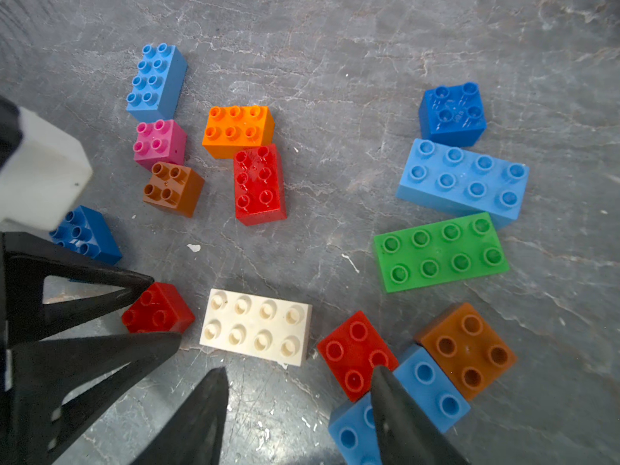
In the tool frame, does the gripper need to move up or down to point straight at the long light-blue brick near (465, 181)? In the gripper's own frame, the vertical direction toward the long light-blue brick near (465, 181) is up.
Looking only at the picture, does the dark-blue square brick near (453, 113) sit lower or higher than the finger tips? The dark-blue square brick near (453, 113) is higher in the picture.
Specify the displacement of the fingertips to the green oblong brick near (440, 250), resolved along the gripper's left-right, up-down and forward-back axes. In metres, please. The green oblong brick near (440, 250) is 0.077 m right, 0.015 m up and 0.062 m forward.
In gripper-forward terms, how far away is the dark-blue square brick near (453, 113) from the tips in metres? That'd be 0.111 m.
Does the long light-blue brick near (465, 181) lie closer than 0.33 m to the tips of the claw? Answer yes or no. Yes
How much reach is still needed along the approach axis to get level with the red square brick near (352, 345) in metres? 0.039 m ahead.
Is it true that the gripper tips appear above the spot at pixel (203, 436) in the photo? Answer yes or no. Yes.
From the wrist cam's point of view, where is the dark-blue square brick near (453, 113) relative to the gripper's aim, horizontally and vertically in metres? 0.093 m right and 0.077 m up in the tool frame.
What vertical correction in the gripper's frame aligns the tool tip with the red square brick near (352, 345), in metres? The up/down move of the end effector in its own frame that lines it up with the red square brick near (352, 345) is 0.027 m down.
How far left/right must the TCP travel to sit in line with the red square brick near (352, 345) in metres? Probably 0.029 m right.
